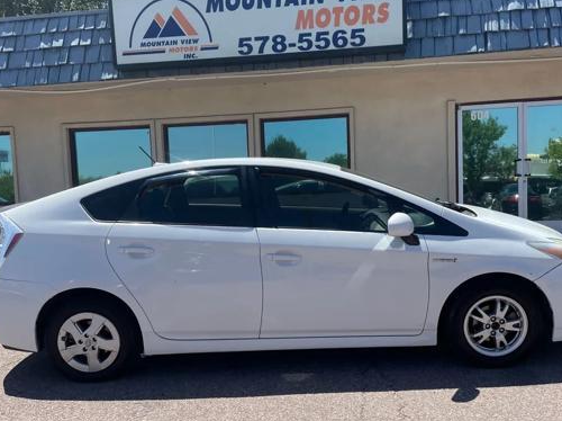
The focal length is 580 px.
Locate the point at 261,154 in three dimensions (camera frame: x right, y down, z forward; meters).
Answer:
(-0.32, -0.90, 9.42)

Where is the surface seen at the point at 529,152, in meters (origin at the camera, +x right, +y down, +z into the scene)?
(3.83, -0.89, 8.85)

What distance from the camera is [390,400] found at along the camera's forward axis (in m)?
3.75

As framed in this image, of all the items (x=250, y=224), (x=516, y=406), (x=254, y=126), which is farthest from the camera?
(x=254, y=126)

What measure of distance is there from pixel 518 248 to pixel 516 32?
4.54 metres

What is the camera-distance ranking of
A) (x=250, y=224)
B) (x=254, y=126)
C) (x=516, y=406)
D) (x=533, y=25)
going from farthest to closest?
(x=254, y=126) → (x=533, y=25) → (x=250, y=224) → (x=516, y=406)

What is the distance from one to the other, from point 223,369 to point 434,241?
1.88 meters

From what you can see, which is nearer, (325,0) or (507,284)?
(507,284)

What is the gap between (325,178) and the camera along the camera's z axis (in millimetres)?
4352

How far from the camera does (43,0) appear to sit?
2372 centimetres

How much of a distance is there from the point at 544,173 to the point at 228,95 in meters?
5.08

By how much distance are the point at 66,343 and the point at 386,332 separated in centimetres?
231

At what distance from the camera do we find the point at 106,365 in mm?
4235

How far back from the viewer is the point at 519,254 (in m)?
4.05

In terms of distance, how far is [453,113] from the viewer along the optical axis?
8.91 m

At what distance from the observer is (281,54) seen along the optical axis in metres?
8.02

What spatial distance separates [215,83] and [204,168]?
191 inches

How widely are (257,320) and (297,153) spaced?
5.49 metres

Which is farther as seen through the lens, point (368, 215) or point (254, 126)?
point (254, 126)

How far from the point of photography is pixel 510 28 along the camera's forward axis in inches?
299

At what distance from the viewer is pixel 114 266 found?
13.6 feet

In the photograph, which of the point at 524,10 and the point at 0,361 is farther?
the point at 524,10

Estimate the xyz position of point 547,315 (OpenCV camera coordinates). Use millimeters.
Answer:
(1921, 756, 4102)
